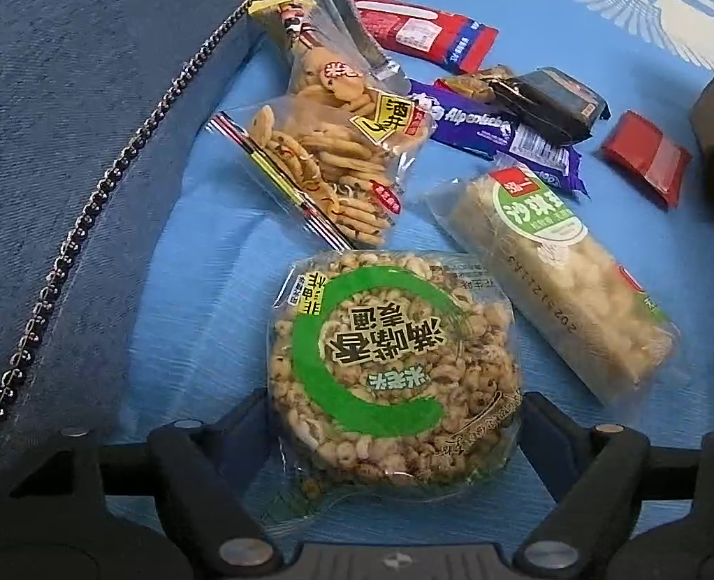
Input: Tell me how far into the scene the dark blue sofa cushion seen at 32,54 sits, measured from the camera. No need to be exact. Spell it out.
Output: Eleven centimetres
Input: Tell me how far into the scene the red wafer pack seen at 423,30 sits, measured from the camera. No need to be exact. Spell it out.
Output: Twenty-nine centimetres
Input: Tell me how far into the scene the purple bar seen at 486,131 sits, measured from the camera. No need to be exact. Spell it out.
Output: Twenty-four centimetres
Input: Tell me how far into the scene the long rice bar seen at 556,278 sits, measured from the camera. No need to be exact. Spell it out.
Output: Eighteen centimetres
